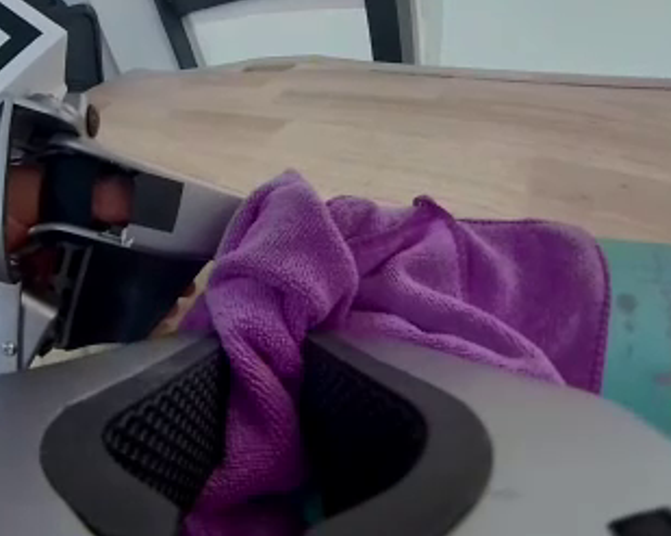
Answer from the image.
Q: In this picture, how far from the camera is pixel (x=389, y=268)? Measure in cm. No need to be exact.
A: Around 12 cm.
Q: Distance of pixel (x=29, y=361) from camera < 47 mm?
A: nope
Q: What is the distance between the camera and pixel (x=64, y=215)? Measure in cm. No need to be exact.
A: It's roughly 9 cm from the lens.
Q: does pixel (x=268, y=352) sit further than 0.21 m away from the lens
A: nope
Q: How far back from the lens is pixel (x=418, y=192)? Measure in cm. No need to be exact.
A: Around 22 cm.
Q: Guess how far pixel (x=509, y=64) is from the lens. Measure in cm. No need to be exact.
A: Somewhere near 62 cm.
